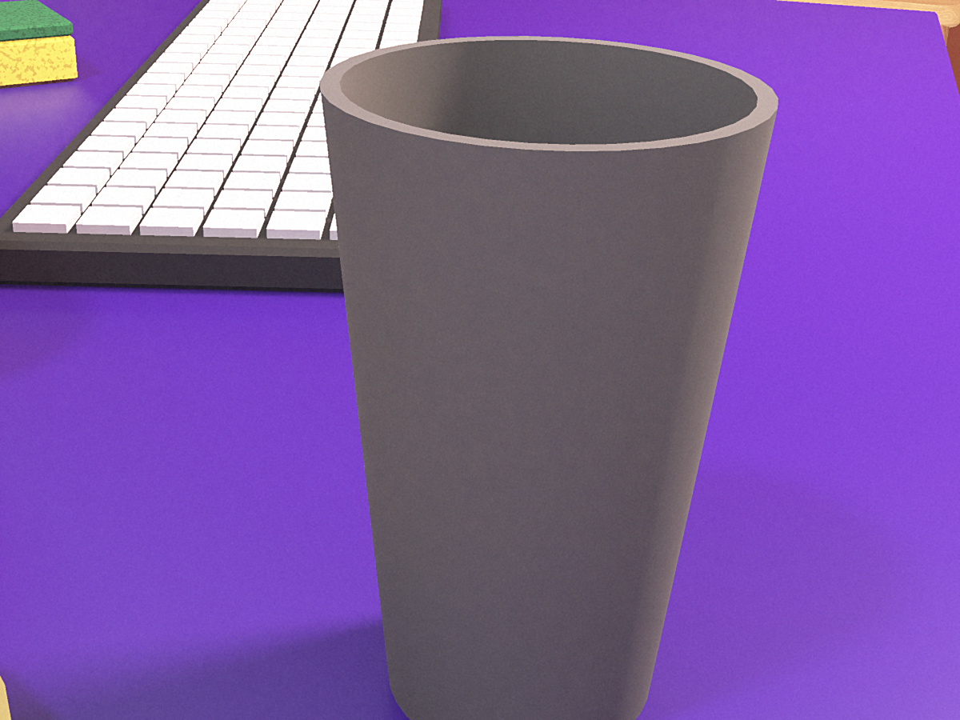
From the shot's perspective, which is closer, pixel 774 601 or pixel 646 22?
pixel 774 601

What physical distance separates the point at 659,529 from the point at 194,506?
125mm

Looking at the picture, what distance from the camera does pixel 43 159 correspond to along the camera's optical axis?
528 mm

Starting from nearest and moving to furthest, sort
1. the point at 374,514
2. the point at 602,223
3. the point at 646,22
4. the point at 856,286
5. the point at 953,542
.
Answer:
the point at 602,223, the point at 374,514, the point at 953,542, the point at 856,286, the point at 646,22

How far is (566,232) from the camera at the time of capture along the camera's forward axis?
0.184m

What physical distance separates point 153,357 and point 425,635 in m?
0.171

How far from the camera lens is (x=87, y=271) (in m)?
0.412

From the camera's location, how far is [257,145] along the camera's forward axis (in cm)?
49.5

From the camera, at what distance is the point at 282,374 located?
366mm

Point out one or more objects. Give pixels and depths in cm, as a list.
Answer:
- cup [535,349]: 19.3 cm

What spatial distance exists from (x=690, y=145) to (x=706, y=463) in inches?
6.19

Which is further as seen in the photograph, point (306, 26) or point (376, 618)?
point (306, 26)

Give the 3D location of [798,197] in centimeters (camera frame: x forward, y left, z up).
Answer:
(51.3, -11.8, 6.0)

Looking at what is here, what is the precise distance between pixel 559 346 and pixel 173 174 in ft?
0.976

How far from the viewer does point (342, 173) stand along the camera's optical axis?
0.655ft

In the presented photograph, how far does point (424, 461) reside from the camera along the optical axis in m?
0.209

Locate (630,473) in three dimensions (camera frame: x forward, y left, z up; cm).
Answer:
(20.8, -2.3, -1.7)

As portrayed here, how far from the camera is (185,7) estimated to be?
795 millimetres
